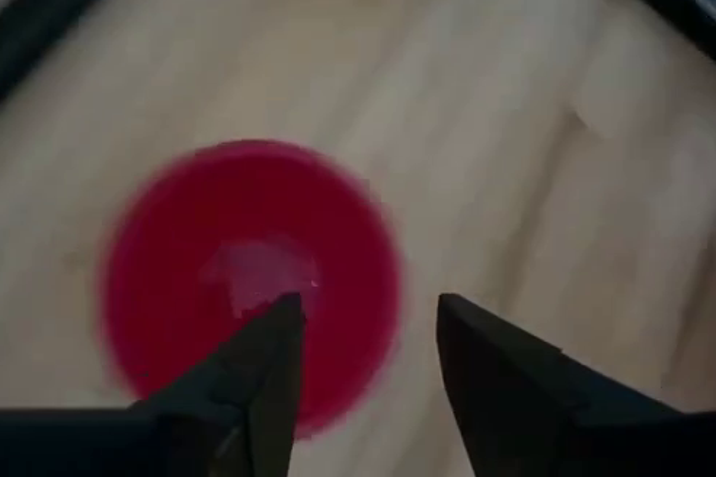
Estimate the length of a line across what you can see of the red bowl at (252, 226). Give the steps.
Real size ≈ 11.3 cm
Opposite edges: (114, 244), (396, 316)
Apparent size = √((396 - 114)² + (316 - 244)²) = 291 px
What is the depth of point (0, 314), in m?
0.199
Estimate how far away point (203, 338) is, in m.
0.197
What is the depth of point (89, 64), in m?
0.224
